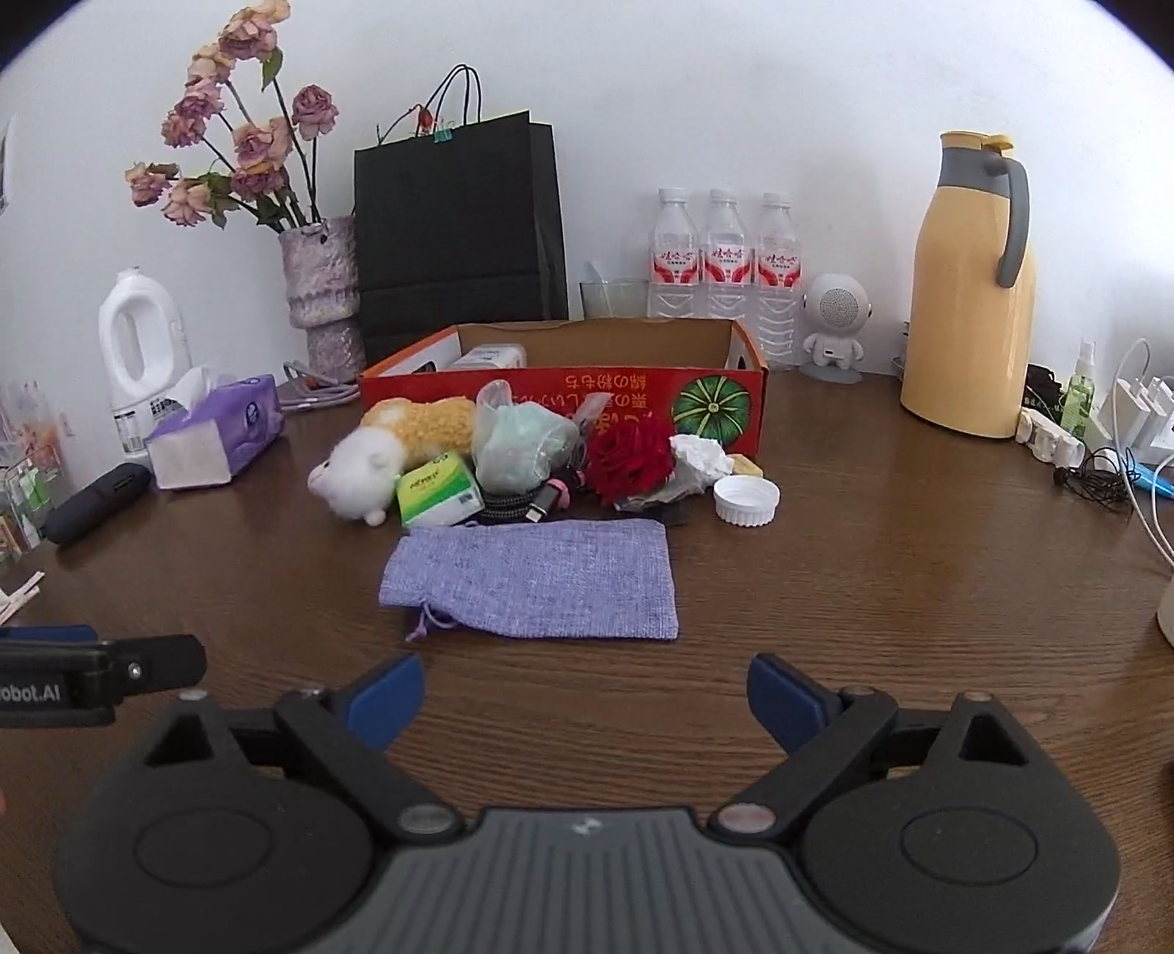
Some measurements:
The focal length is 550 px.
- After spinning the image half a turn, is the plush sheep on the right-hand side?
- Yes
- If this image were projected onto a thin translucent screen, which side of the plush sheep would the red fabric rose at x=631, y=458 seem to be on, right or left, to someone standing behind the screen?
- Left
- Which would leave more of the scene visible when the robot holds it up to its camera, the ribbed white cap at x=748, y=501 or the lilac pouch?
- The ribbed white cap
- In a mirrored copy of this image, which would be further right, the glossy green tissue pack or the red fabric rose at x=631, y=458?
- The glossy green tissue pack
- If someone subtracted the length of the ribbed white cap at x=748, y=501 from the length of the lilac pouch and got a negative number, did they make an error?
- Yes
